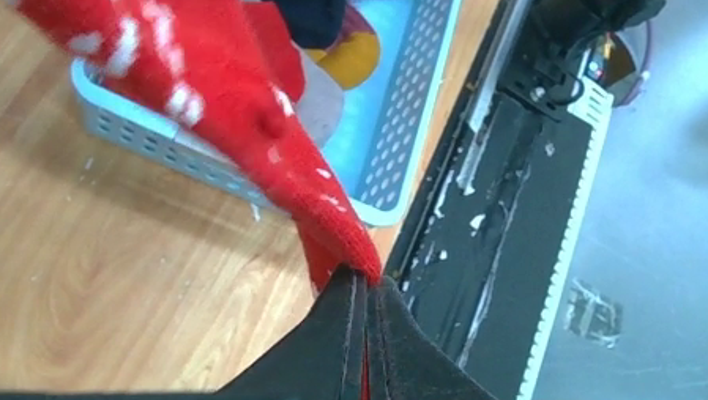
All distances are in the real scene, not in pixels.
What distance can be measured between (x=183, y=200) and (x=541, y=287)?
290 mm

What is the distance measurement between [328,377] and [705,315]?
2.050 feet

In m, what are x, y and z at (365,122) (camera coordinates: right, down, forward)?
(0.009, -0.060, 0.526)

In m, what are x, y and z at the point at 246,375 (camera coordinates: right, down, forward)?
(-0.014, 0.023, 0.088)

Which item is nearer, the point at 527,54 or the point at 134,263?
the point at 134,263

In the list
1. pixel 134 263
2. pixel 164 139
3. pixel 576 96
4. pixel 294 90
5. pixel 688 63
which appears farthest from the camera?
pixel 688 63

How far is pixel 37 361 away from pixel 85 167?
0.124m

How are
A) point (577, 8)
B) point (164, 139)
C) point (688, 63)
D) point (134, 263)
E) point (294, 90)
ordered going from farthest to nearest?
point (688, 63)
point (577, 8)
point (294, 90)
point (134, 263)
point (164, 139)

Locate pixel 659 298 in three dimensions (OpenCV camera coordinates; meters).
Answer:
(0.272, 0.088, 0.598)

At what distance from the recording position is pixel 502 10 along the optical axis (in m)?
0.640

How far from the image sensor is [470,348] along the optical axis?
508 mm

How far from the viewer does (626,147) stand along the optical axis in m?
0.641

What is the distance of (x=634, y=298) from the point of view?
0.587 metres

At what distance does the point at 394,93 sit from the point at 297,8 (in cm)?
9.8

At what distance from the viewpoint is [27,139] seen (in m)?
0.432

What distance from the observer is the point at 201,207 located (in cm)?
46.3

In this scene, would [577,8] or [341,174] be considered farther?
[577,8]

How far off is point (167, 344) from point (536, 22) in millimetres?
430

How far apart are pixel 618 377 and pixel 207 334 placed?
0.338m

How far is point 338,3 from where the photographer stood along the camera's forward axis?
1.543 ft

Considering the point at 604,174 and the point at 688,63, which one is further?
the point at 688,63

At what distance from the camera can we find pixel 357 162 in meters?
0.512

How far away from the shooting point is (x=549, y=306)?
1.800 feet
